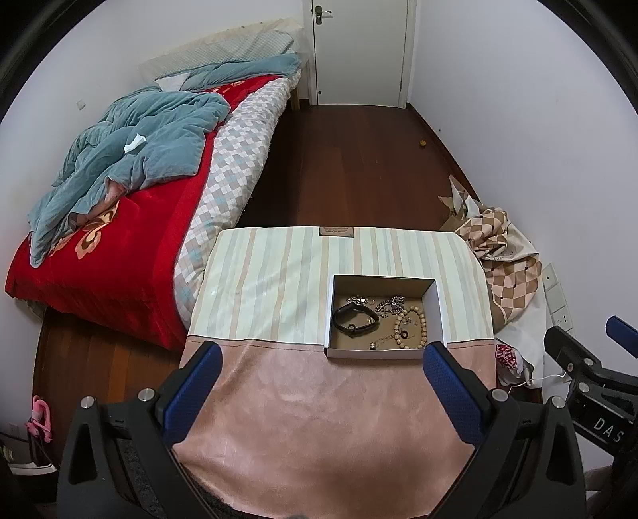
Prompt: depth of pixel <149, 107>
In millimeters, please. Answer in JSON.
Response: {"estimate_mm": 669}

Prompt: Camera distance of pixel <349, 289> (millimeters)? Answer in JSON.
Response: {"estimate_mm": 420}

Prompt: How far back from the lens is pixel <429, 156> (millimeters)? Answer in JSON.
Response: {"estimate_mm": 1453}

